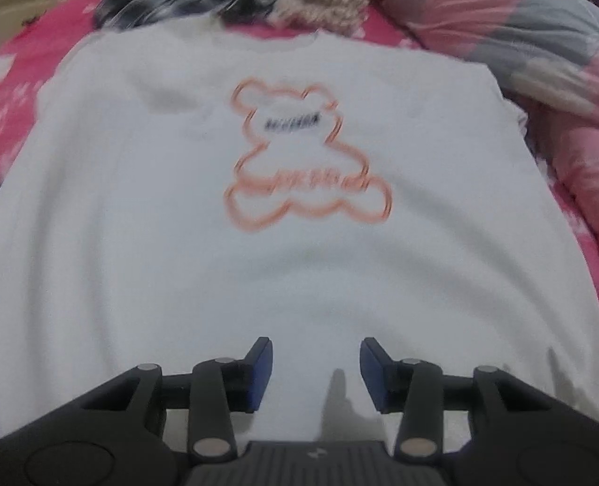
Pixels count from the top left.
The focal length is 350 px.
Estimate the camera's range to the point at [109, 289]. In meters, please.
Approximately 0.195 meters.

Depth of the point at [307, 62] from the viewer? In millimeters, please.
Approximately 372 millimeters.

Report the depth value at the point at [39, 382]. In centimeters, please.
Approximately 15.3 centimeters.

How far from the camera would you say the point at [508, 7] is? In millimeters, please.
Approximately 346 millimeters.

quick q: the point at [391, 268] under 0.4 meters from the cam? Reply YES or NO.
YES.

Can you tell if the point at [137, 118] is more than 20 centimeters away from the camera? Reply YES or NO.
YES.

